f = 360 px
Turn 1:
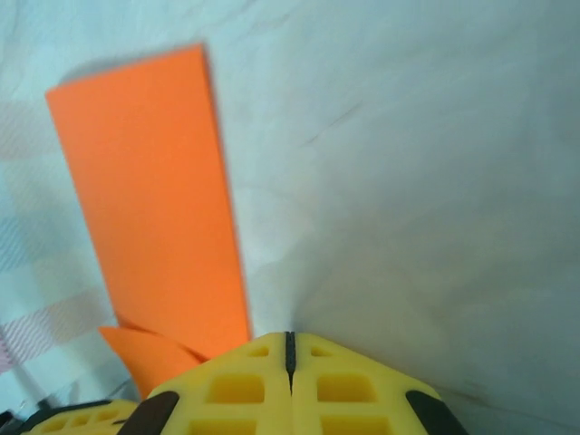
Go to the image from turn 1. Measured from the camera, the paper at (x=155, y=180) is 11.4 cm away.
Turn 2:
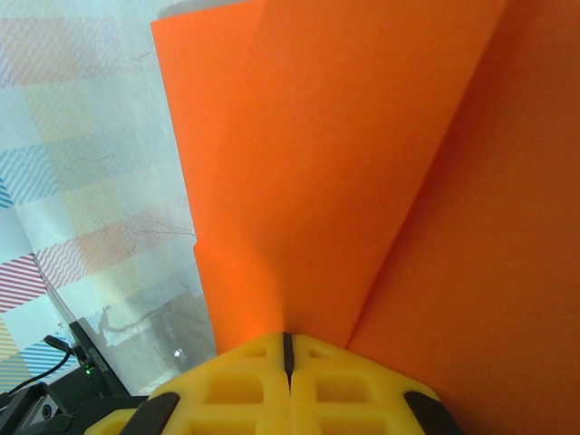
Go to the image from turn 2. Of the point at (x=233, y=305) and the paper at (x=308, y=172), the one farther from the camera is the point at (x=233, y=305).
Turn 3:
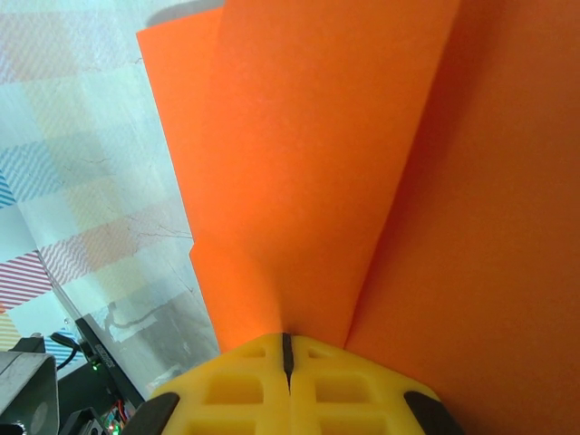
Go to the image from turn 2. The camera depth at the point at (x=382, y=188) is 5.5 cm.
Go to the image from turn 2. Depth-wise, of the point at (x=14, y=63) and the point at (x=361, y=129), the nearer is the point at (x=361, y=129).
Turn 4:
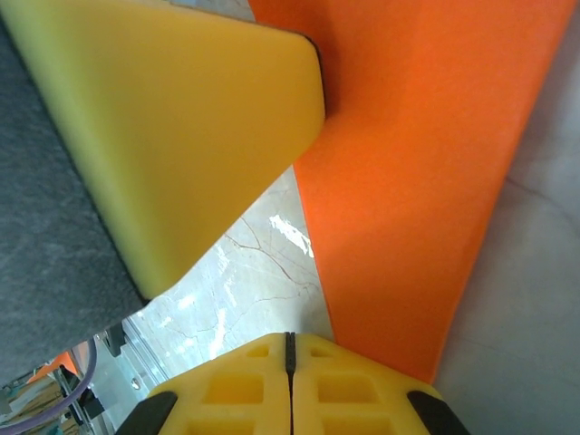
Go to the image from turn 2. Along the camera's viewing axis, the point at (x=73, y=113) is 15.6 cm out.
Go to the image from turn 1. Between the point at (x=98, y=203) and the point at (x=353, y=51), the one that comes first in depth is the point at (x=353, y=51).
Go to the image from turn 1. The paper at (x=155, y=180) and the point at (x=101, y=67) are 4.4 cm apart.
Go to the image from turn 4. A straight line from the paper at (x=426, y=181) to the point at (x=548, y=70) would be 1.9 cm long.
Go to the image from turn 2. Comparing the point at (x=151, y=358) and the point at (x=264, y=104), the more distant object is the point at (x=151, y=358).
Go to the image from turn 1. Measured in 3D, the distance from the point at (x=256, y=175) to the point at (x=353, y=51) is 3.6 cm.
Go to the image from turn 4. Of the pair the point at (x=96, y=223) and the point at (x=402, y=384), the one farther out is the point at (x=402, y=384).
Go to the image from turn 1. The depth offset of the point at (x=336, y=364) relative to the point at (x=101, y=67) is -4.6 cm.
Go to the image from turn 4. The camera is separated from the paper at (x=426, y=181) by 5.3 cm.
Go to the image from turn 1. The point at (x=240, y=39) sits 7.7 cm from the camera.
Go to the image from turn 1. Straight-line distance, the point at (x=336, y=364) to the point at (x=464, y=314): 2.7 cm.
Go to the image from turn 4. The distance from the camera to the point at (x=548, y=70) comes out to 4.0 cm.
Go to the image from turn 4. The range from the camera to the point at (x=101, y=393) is 56.7 cm.
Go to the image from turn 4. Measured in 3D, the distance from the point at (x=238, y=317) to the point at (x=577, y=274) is 9.5 cm.
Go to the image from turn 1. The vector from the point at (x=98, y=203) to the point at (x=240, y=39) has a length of 10.3 cm.
